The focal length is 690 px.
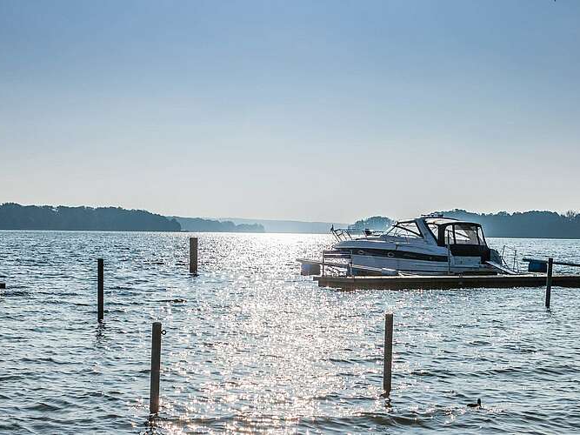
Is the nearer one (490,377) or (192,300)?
(490,377)

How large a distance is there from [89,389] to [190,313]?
14069 mm

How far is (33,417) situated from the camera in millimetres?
12823

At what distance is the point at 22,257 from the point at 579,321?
206 ft

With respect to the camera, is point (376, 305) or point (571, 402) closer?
point (571, 402)

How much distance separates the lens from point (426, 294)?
36.1m

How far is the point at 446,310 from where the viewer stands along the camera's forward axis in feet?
99.1

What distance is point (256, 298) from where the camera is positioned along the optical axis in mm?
36122

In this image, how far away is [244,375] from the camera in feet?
54.2

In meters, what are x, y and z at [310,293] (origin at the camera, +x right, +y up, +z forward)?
(1.09, -4.15, 37.86)

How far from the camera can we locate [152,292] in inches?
1518

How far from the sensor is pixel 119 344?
20567mm

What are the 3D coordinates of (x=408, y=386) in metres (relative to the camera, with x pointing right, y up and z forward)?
(2.65, -3.80, 15.66)

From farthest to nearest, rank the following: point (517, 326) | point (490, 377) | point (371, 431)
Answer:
point (517, 326) > point (490, 377) > point (371, 431)

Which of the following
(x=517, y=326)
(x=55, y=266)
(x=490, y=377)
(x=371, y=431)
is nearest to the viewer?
(x=371, y=431)

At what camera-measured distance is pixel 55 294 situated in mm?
35082

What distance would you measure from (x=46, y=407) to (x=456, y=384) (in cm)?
900

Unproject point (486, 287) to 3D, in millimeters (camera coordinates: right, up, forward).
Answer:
(10235, -3650, 36460)

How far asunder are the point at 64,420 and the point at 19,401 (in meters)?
1.75

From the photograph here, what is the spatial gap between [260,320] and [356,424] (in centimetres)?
1418

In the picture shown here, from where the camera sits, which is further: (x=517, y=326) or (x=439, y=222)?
(x=439, y=222)

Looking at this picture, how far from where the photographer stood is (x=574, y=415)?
1376cm

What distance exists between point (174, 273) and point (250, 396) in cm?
4256
